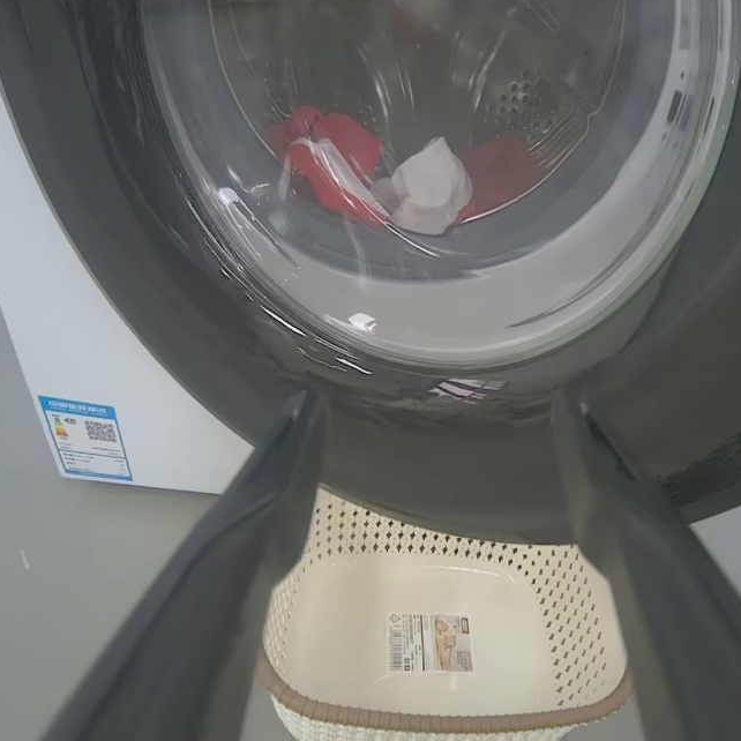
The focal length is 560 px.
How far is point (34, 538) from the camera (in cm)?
52.3
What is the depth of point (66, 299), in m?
0.42
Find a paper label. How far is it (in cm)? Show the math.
Position in the image: (426, 638)
Opposite edges: (387, 643), (471, 643)
Size in pixels = 471 - 387 = 84 px
True size ≈ 7.8 cm
Depth = focal length × true size / size in pixels = 560 × 7.8 / 84 = 52.0 cm
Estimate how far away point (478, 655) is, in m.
0.51
